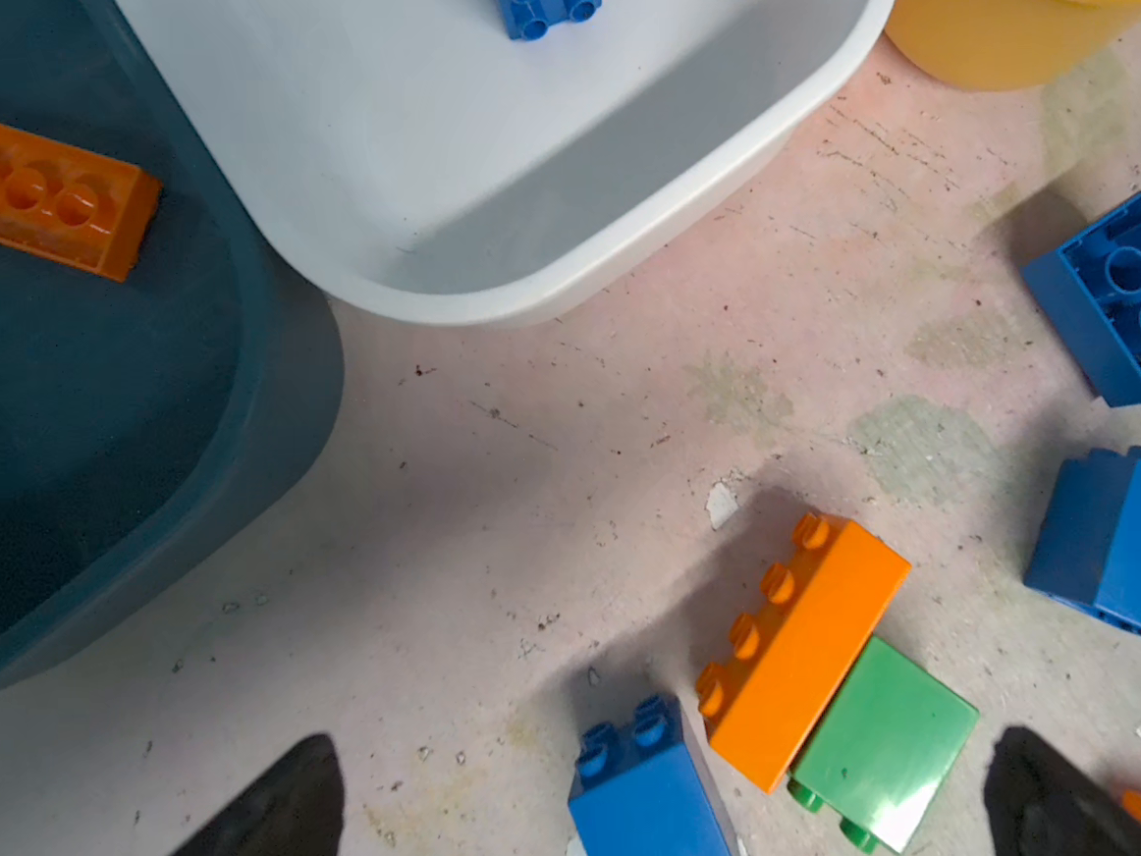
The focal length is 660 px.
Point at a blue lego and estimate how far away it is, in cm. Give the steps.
Pixel: (653, 816)
Endpoints: (582, 845), (711, 799)
Size in the image = sqrt((711 - 582)^2 + (845 - 799)^2) = 137 px
Actual size ≈ 3.3 cm
Depth = focal length * actual size / size in the image = 660 * 3.3 / 137 = 15.9 cm
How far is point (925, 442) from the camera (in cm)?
20.3
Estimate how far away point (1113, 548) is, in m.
0.169
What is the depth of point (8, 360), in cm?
19.7
